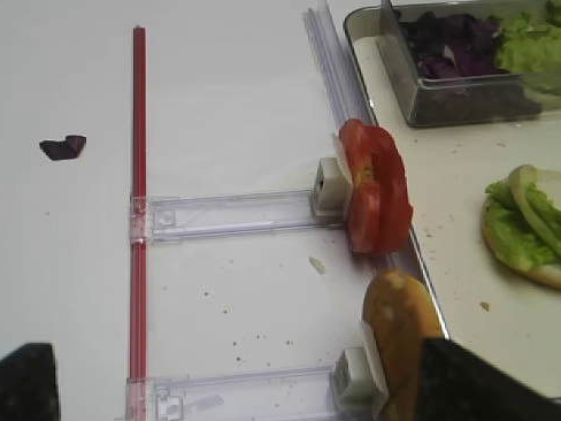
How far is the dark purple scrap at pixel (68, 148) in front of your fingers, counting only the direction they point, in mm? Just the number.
345
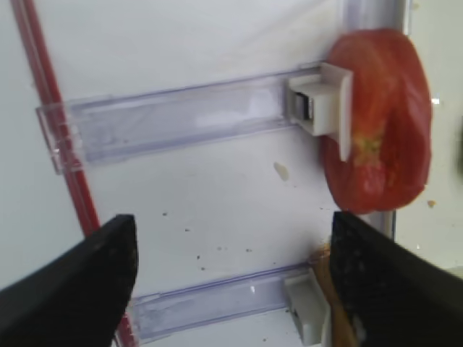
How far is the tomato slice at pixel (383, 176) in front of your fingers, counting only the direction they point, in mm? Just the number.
52
